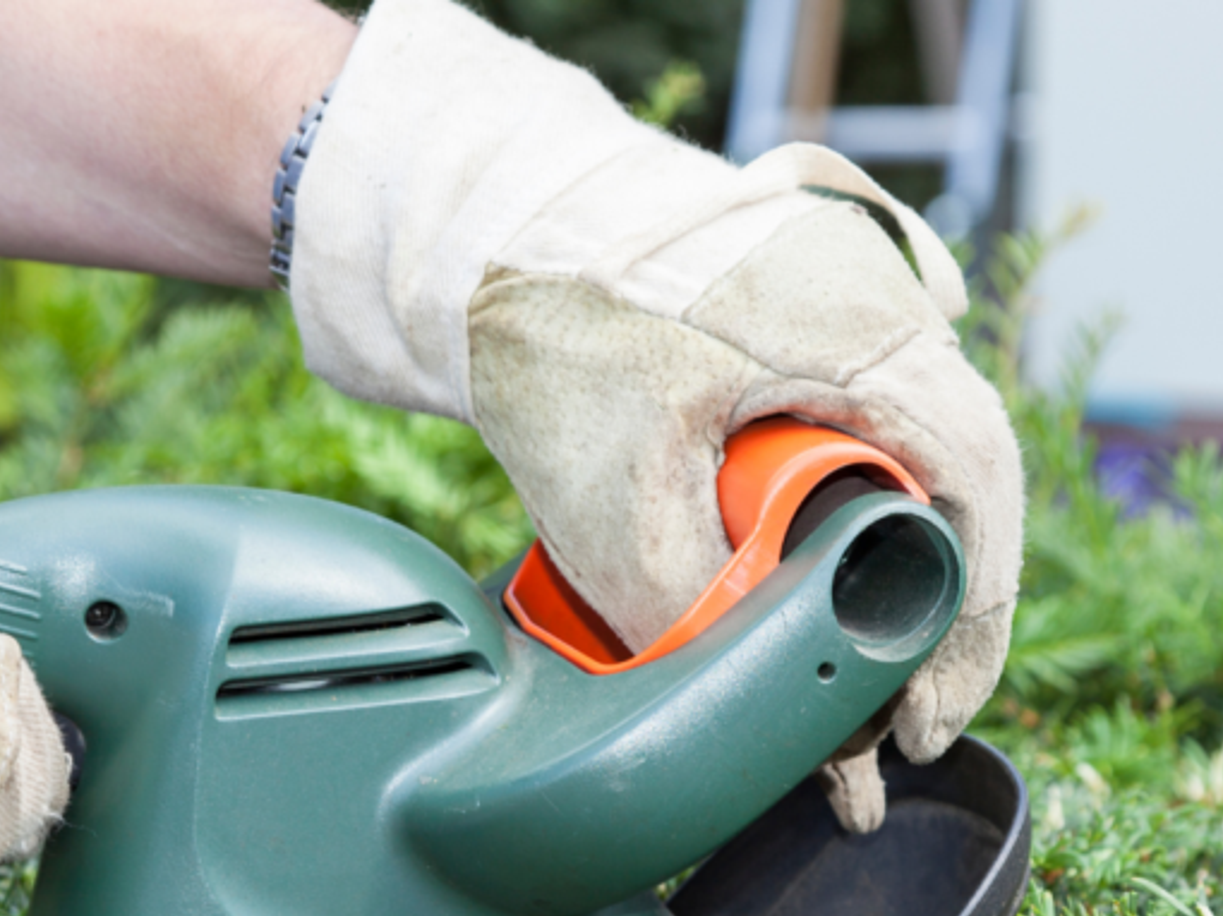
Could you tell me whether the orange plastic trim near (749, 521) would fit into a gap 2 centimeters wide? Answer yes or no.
no
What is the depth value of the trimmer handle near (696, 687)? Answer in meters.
0.73 meters
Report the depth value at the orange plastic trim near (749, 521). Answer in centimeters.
77 centimeters
